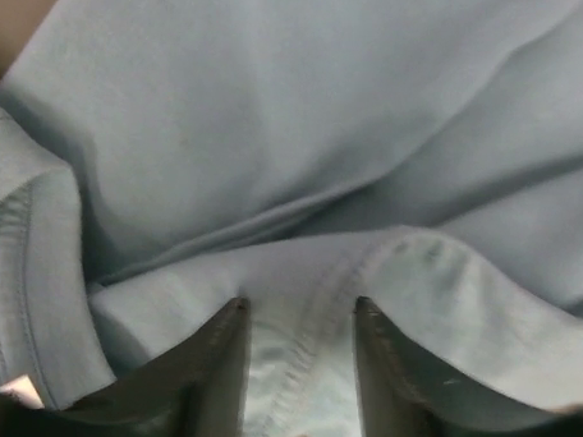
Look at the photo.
<question>If I'm looking through this camera, how far away is the surface at column 354, row 179?
A. 8.9 centimetres B. 17.7 centimetres</question>
<answer>B</answer>
<question>If I'm looking through this camera, how far away is the surface at column 23, row 21?
A. 16.6 centimetres B. 28.0 centimetres</question>
<answer>A</answer>
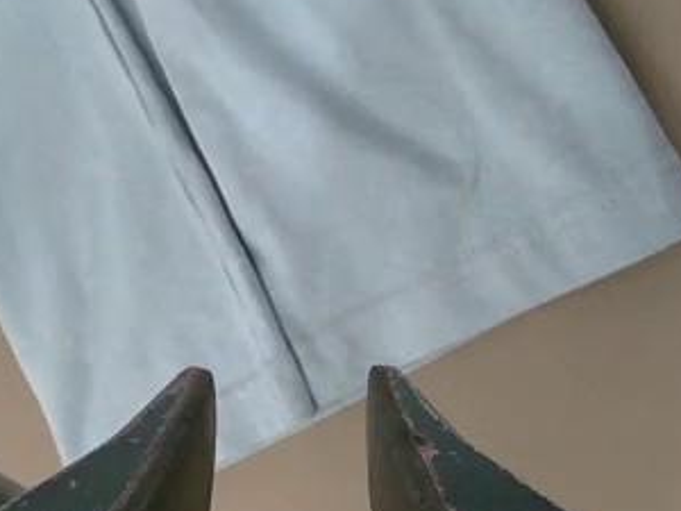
<question>If I'm looking through this camera, how far away is the surface at column 616, row 112?
A. 48.3 centimetres B. 94.5 centimetres C. 24.6 centimetres D. 12.6 centimetres</question>
<answer>C</answer>
<question>If I'm looking through this camera, how far away is the surface at column 82, row 321?
A. 16.1 centimetres B. 72.1 centimetres C. 34.1 centimetres</question>
<answer>C</answer>
